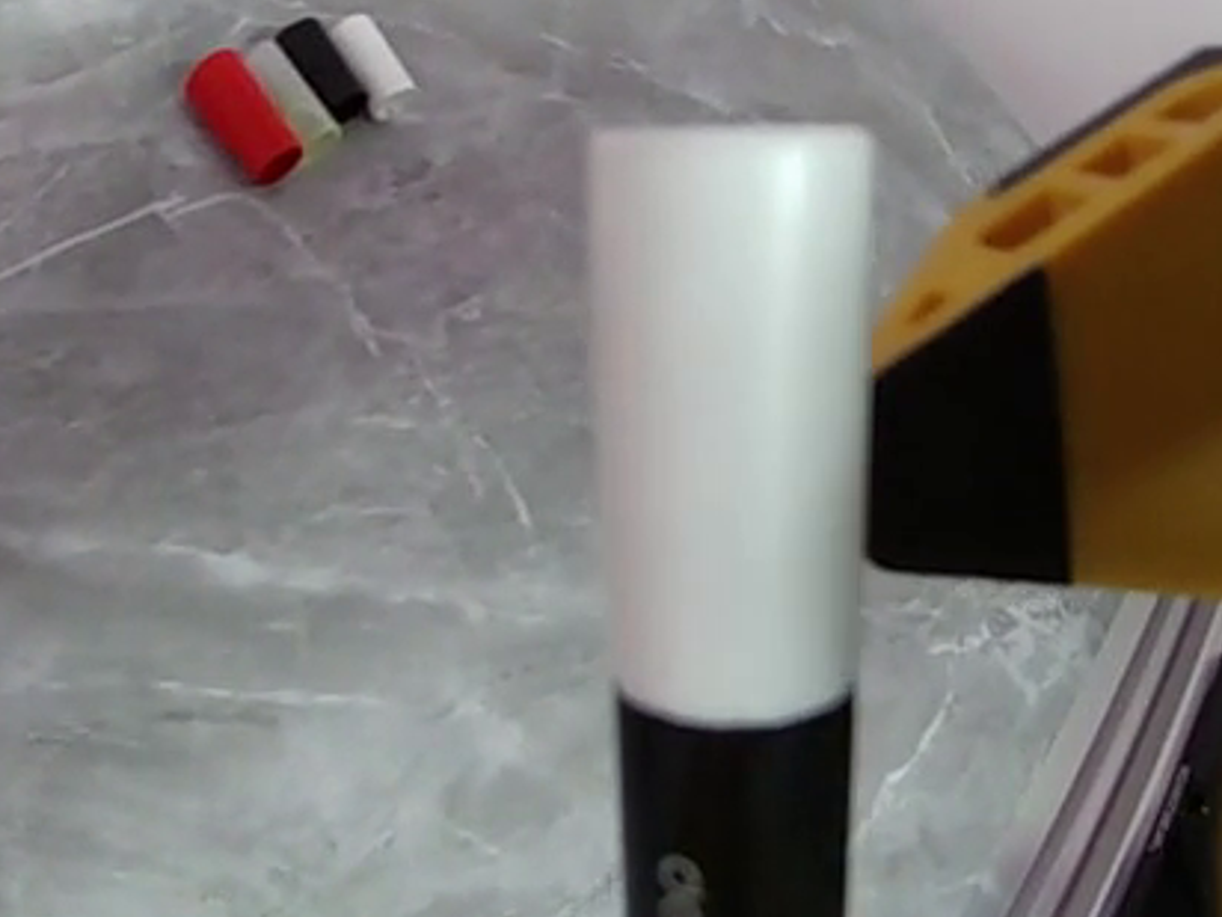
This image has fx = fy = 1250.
Scanning the image right to left, which of the white cap near <722, 232> or the red cap near <229, 102> would the arm reach last?
=> the red cap
To switch this shot from landscape to portrait, suppose you rotate it a quarter turn to the right, clockwise. Would the white cap near <722, 232> then sit below or above the red cap near <229, 102>?
=> below
